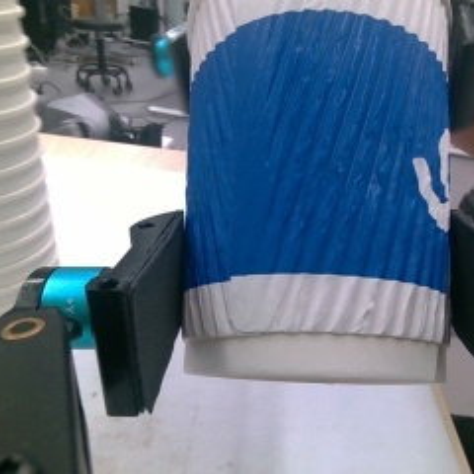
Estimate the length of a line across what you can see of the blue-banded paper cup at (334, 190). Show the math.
True span ≈ 5.4 cm
Endpoints: (189, 190), (448, 191)
Apparent span = √((448 - 189)² + (191 - 190)²) = 259 px
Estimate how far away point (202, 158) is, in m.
0.090
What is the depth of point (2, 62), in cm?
20.3
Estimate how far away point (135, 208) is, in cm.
41.7
